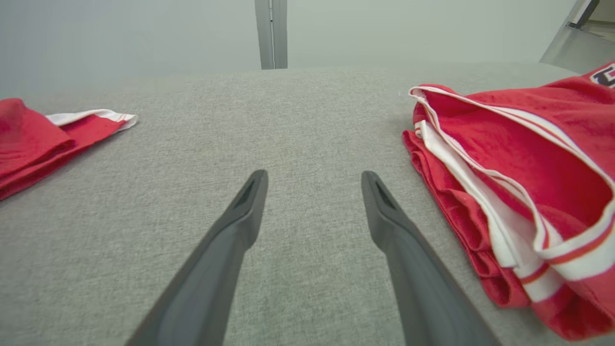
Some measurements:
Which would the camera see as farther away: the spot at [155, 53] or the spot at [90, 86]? the spot at [155, 53]
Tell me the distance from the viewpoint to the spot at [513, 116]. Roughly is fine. 17 cm
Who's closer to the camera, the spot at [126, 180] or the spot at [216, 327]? the spot at [216, 327]
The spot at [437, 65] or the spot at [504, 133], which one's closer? the spot at [504, 133]
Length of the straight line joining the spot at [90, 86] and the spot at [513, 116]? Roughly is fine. 47 cm
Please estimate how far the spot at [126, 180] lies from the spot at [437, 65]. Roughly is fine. 44 cm
